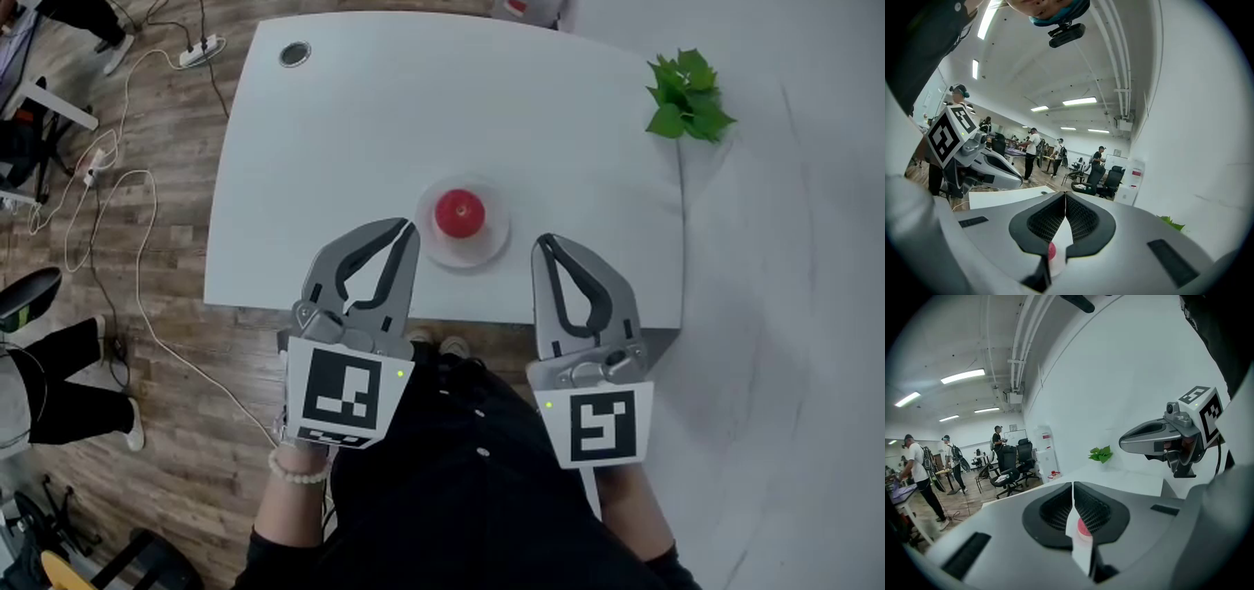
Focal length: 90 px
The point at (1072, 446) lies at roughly 1.06m from the camera.
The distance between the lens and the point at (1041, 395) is 1.68m.
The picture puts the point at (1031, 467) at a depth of 2.03m.
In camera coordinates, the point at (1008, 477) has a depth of 1.37m.
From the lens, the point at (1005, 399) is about 2.90m away.
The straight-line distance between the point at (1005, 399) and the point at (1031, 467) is 3.02m.
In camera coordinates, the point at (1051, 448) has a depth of 1.56m.
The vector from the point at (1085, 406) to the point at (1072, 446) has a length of 0.51m.
